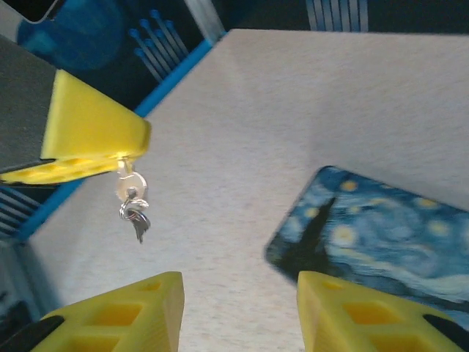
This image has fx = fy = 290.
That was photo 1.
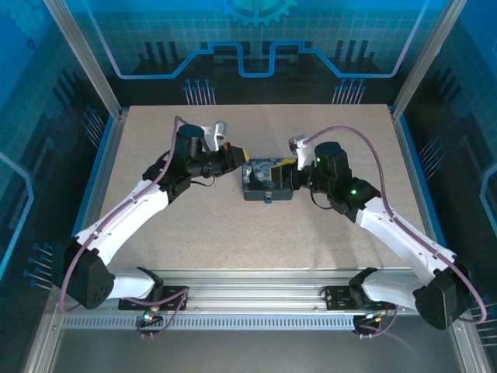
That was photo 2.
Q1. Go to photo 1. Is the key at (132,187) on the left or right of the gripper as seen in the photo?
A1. Left

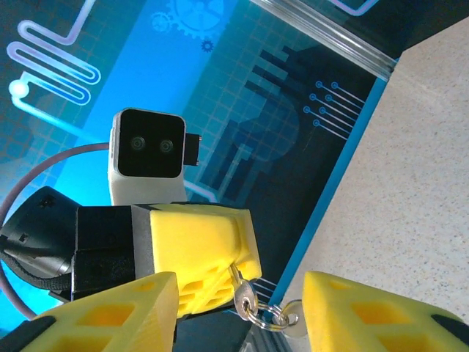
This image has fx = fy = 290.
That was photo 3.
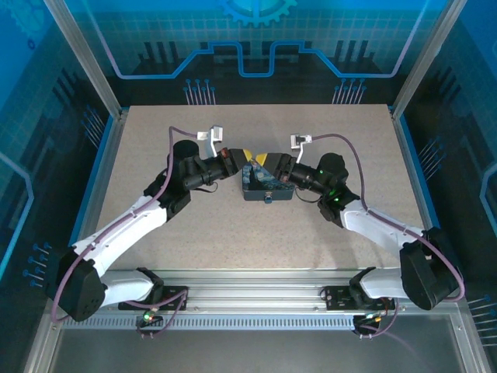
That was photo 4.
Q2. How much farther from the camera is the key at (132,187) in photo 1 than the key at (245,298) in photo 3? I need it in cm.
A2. 2.3 centimetres

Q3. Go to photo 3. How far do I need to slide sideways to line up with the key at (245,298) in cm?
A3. Right by 0.2 centimetres

